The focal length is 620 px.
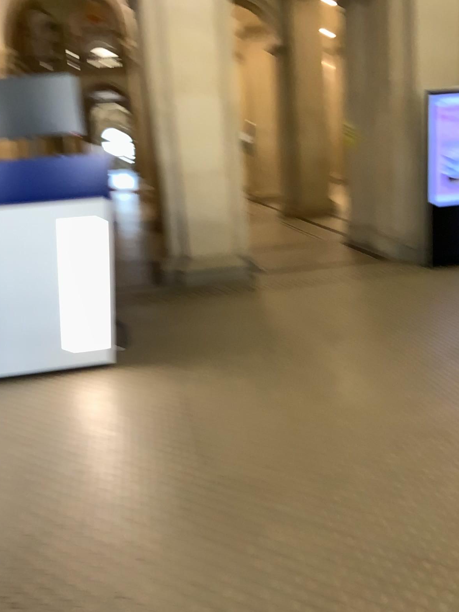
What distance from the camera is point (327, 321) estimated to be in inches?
195

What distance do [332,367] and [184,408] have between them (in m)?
1.02

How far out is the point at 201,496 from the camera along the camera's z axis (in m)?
2.63

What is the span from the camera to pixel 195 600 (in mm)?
2032

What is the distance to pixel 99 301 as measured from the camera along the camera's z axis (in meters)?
4.26

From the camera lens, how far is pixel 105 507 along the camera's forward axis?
2606 mm

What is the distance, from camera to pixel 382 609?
1.92 metres

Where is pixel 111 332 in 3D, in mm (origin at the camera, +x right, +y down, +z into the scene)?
(-826, 189, 4370)

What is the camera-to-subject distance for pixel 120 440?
320 cm

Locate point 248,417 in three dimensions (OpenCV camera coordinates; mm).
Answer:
(100, 595, 3336)

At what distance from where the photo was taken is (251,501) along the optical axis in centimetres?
255

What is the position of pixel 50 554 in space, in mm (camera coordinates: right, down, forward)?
(-663, 919, 2327)

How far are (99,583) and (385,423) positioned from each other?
1.61m

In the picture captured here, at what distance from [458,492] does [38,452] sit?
77.9 inches

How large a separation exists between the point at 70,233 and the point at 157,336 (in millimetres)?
1167

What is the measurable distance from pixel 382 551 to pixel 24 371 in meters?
2.88

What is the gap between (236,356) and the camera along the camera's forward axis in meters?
4.31
